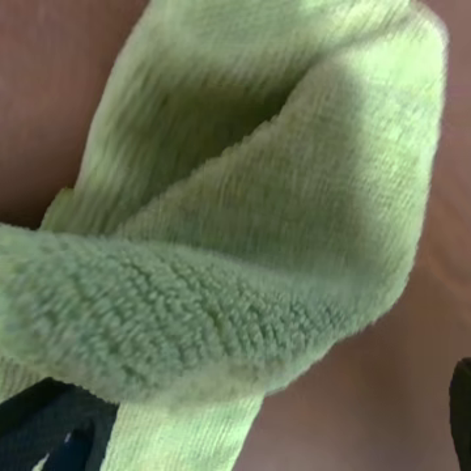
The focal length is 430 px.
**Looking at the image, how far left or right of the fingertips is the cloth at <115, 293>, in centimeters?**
Around 3.2 centimeters left.

